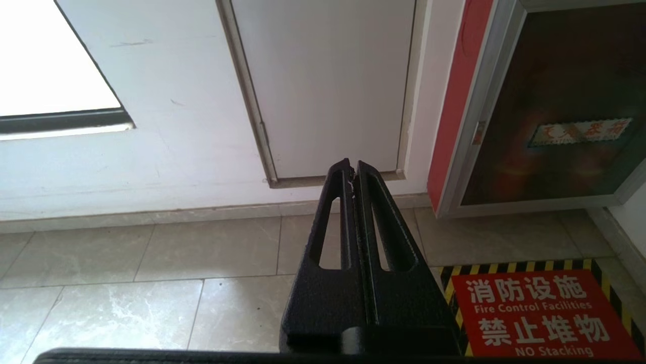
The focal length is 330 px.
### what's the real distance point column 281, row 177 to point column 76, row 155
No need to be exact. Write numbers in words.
eighty centimetres

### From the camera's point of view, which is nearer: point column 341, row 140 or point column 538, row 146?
point column 538, row 146

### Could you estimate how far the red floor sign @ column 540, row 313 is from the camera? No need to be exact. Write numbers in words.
one hundred fifteen centimetres

